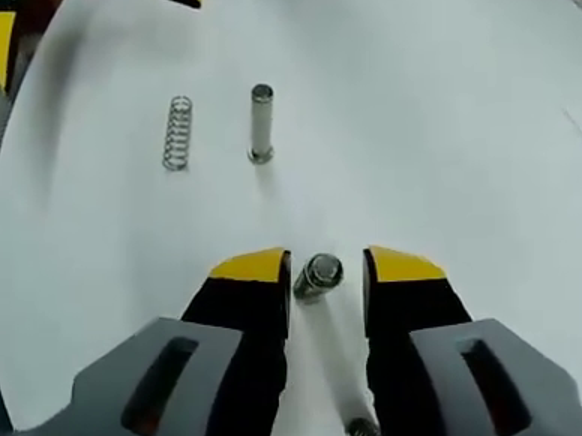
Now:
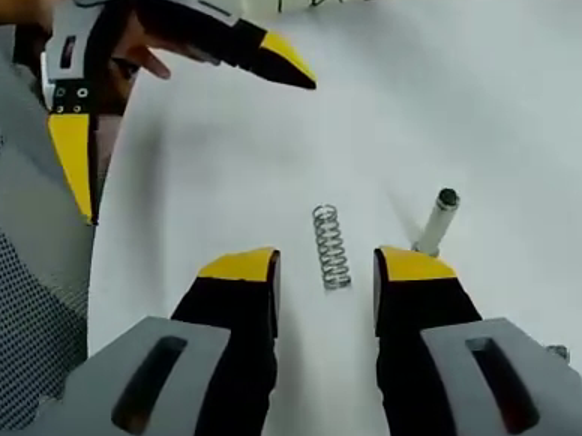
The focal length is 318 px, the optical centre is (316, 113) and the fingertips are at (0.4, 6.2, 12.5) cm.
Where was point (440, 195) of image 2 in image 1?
[254, 89]
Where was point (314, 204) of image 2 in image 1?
[174, 95]
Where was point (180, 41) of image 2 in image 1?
out of view
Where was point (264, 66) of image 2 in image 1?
out of view
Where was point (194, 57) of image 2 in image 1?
out of view
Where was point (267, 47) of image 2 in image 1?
out of view
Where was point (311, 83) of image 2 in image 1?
[197, 3]
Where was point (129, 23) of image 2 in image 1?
out of view
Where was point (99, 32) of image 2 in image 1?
out of view
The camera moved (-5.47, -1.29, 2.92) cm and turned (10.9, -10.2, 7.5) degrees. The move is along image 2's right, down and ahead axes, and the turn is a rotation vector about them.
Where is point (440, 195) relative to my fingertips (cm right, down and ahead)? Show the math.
In image 1: (254, 89)
Lens distortion: too large to triangulate
Depth ≈ 13.5 cm
Right of the camera ≈ 5.7 cm
Down from the camera ≈ 3.8 cm
From the fingertips = (right, down, depth) − fingertips = (5.7, 3.8, 13.5) − (0.4, 6.2, 12.5) = (5.3, -2.4, 1.0) cm
Would closing now pinch that exact spot? no
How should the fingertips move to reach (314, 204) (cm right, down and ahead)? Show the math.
In image 1: (174, 95)
Lens distortion: too large to triangulate
Depth ≈ 20.4 cm
Right of the camera ≈ -0.1 cm
Down from the camera ≈ 6.0 cm
From the fingertips = (right, down, depth) − fingertips = (-0.1, 6.0, 20.4) − (0.4, 6.2, 12.5) = (-0.5, -0.2, 7.9) cm
Would closing now pinch that exact spot? no
